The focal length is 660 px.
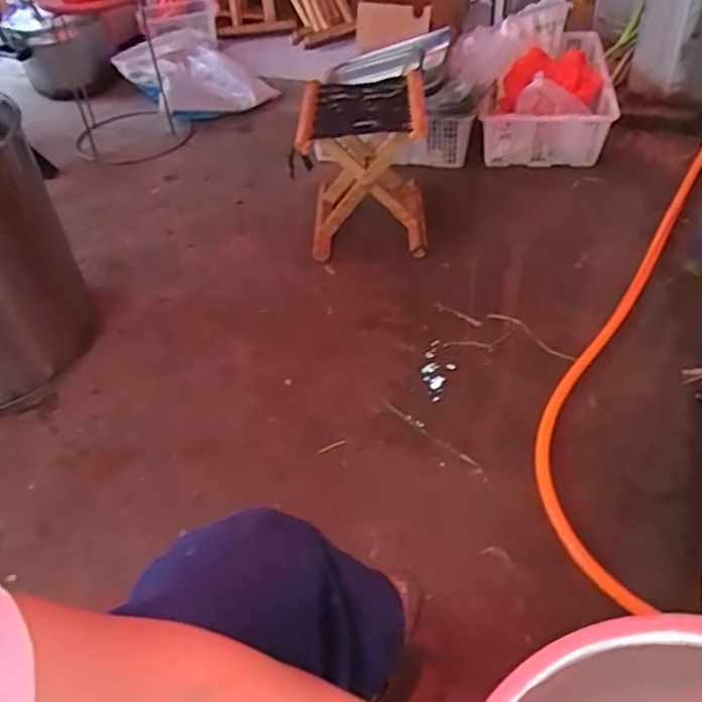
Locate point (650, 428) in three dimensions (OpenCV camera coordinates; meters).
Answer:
(0.535, 0.138, 1.182)

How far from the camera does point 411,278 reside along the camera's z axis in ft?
4.849

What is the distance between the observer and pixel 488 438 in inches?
48.79

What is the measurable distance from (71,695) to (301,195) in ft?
5.060

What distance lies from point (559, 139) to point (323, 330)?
2.621 feet

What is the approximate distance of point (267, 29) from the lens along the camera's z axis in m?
2.406

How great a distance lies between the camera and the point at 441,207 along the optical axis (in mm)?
1886

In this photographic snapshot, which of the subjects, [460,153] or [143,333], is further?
[460,153]

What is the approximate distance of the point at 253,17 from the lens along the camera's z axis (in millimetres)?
2476

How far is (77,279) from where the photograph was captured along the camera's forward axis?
1503 mm

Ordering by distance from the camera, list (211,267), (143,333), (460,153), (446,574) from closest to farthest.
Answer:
(446,574) < (143,333) < (211,267) < (460,153)

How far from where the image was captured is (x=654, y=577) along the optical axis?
100.4cm

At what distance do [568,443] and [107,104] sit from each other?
78.47 inches

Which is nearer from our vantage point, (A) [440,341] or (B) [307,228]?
(A) [440,341]

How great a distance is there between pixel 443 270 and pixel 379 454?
53.7cm

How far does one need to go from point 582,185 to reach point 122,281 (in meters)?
1.204

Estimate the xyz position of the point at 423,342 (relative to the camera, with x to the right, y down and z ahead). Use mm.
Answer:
(150, -18, 1377)

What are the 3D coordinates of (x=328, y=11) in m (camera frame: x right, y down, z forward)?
(-0.086, -1.280, 2.495)

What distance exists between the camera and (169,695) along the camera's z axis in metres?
0.320

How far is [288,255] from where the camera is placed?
5.217ft

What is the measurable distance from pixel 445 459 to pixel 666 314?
58.3cm

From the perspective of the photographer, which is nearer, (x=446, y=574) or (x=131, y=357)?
(x=446, y=574)

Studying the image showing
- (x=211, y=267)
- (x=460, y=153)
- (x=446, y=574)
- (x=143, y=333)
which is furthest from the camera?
(x=460, y=153)
